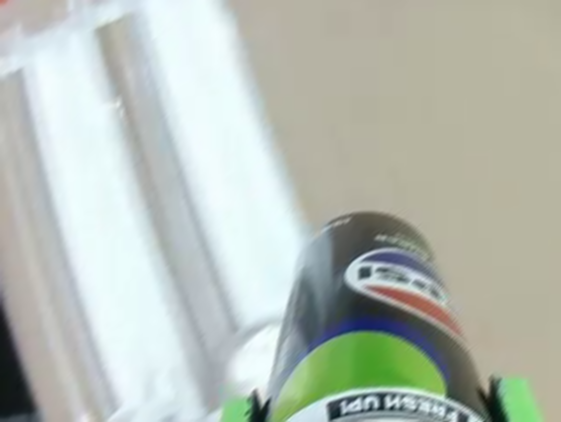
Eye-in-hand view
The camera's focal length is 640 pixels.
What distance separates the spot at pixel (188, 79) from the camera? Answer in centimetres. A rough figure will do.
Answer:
In camera coordinates, the spot at pixel (188, 79) has a depth of 53 cm.
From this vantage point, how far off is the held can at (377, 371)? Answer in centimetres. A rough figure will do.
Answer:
The camera sees the held can at (377, 371) at a depth of 12 cm.
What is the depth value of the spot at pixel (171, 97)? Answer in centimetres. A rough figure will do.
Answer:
The range from the camera to the spot at pixel (171, 97) is 53 cm.
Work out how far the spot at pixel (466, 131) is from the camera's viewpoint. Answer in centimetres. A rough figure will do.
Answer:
From the lens, the spot at pixel (466, 131) is about 49 cm away.
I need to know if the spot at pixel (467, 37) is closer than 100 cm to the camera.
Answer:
Yes.
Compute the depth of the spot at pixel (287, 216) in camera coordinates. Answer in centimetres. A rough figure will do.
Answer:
The distance from the camera to the spot at pixel (287, 216) comes out to 50 cm.
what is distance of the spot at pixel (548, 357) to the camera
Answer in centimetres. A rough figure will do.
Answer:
Along the camera's viewing axis, the spot at pixel (548, 357) is 45 cm out.
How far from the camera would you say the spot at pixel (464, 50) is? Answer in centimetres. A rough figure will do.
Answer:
From the viewpoint of this photo, the spot at pixel (464, 50) is 51 cm away.
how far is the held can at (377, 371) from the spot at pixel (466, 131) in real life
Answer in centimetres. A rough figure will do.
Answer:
The spot at pixel (466, 131) and the held can at (377, 371) are 41 cm apart.
